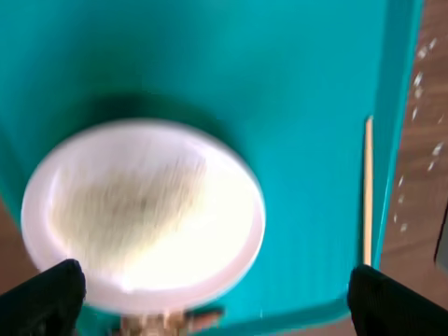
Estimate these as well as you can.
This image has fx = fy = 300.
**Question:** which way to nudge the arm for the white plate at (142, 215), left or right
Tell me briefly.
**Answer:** For the white plate at (142, 215), it's left.

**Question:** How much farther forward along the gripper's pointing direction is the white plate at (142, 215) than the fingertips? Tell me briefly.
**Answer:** About 13.7 centimetres along the axis.

